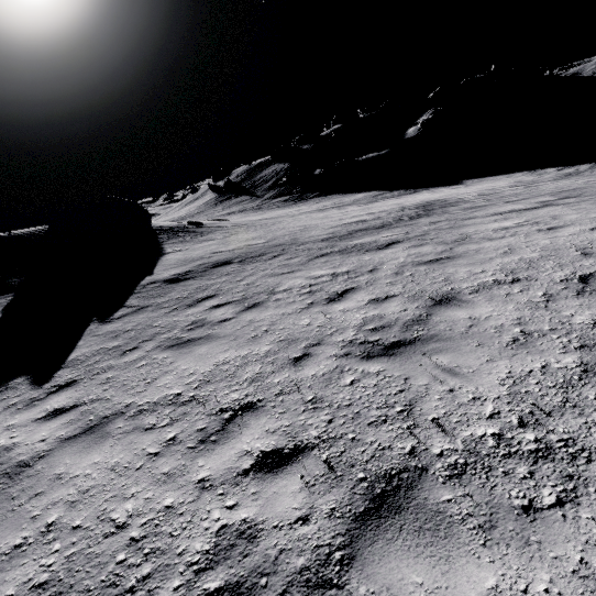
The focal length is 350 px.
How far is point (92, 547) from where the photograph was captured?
3.00m

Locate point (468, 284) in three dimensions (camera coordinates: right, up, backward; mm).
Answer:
(3188, 251, -6605)

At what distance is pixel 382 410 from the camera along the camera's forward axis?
383 centimetres

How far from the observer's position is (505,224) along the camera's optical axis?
10.5 meters

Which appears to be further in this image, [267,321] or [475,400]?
[267,321]

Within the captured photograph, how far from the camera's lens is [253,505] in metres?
3.04

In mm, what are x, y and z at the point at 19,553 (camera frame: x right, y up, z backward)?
(-2536, -2325, -3102)

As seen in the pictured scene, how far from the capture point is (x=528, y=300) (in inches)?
216

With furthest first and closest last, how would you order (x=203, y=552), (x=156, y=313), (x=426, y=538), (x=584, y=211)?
(x=584, y=211) → (x=156, y=313) → (x=203, y=552) → (x=426, y=538)

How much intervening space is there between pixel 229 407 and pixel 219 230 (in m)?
21.6

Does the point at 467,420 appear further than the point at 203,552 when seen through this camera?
Yes

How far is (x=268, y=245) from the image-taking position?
15.4 m

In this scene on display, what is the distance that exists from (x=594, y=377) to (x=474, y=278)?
3426 mm

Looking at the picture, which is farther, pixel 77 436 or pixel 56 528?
pixel 77 436

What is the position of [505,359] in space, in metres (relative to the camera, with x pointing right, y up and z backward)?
(2.48, -0.74, -4.22)

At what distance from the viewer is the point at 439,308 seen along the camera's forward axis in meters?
5.93

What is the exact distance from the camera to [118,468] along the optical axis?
3893 millimetres

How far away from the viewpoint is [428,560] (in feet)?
7.61

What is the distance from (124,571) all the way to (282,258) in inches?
407

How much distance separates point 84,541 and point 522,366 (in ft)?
15.7

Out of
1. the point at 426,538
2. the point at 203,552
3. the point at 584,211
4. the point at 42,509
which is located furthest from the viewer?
the point at 584,211

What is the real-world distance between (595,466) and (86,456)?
5174mm

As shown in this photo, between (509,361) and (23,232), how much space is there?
2917 centimetres
